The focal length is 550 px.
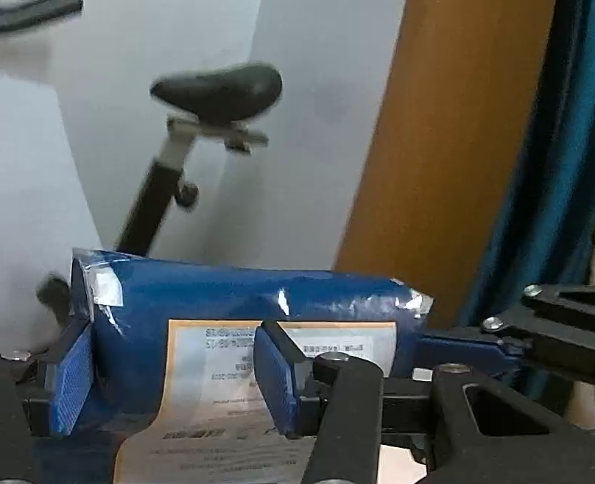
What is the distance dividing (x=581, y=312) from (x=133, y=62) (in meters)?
1.154

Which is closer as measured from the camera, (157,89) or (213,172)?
(157,89)

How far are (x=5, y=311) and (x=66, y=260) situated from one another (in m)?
0.162

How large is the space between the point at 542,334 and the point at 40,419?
170 millimetres

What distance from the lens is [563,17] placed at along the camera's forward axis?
0.922 m

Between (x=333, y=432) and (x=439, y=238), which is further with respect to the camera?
(x=439, y=238)

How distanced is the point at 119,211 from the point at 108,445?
116.0 cm

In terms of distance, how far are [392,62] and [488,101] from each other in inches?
7.47

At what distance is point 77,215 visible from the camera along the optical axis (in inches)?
40.01

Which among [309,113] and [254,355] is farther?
[309,113]

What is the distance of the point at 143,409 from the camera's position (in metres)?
0.143

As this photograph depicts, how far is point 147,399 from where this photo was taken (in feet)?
0.466

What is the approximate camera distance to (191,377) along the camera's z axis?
146 millimetres

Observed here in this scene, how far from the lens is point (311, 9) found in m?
1.056

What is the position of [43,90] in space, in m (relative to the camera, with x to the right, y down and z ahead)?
(-0.517, -0.312, 1.019)

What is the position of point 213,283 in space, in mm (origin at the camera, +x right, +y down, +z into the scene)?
(-23, 12, 154)

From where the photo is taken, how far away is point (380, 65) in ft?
2.844

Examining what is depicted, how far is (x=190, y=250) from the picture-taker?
1.431 meters

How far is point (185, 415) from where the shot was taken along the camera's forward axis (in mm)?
149

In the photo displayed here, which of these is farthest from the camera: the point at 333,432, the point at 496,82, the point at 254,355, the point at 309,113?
the point at 309,113

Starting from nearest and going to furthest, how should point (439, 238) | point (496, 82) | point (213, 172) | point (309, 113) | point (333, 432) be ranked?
point (333, 432) → point (496, 82) → point (439, 238) → point (309, 113) → point (213, 172)

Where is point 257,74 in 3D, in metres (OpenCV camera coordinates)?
(-0.066, -0.296, 0.950)

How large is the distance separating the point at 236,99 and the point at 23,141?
41.4 cm
